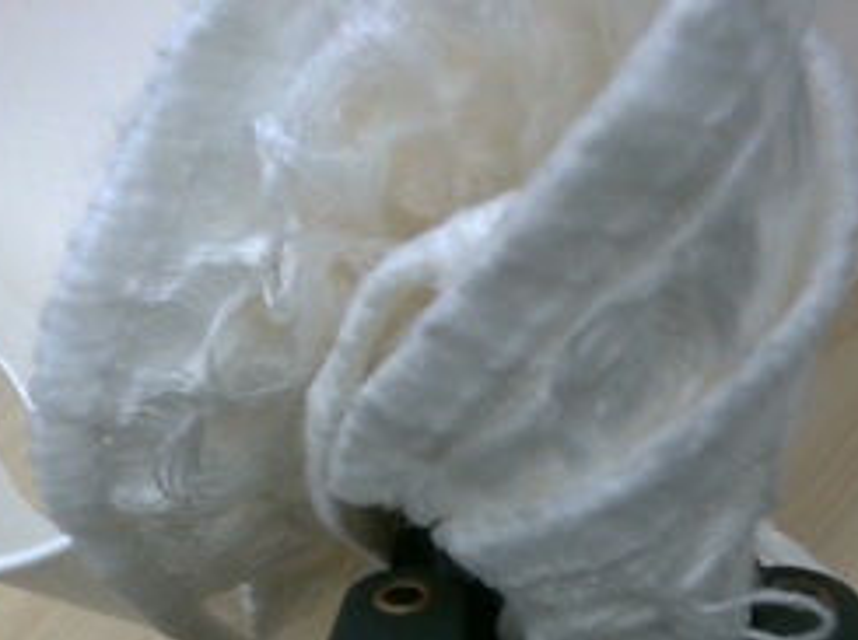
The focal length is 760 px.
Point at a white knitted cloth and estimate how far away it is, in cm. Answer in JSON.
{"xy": [450, 288], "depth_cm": 6.0}
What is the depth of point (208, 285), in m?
0.07
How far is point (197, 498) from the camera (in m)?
0.08
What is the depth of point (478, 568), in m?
0.07
